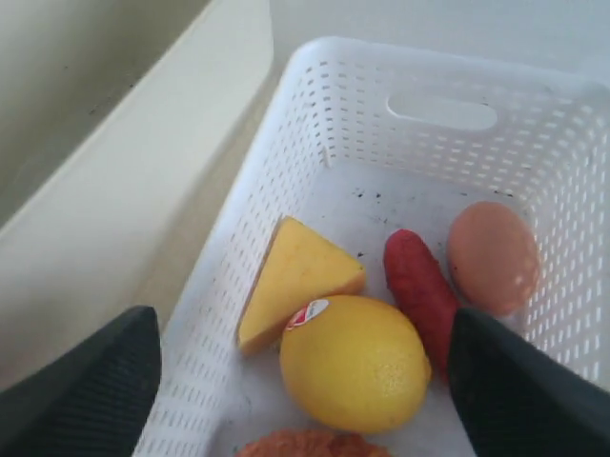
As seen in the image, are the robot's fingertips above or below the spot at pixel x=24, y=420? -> Above
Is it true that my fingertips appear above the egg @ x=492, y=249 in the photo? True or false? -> False
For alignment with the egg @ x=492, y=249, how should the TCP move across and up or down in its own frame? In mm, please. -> Right by 89 millimeters; down by 22 millimeters
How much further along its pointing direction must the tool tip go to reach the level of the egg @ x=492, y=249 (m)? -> 0.100 meters
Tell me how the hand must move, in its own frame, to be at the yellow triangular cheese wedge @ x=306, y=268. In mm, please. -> Right by 1 millimeter; down by 32 millimeters; forward by 102 millimeters
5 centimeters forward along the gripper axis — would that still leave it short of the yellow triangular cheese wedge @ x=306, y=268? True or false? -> True
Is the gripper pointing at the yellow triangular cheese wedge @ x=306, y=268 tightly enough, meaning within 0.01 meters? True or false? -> False
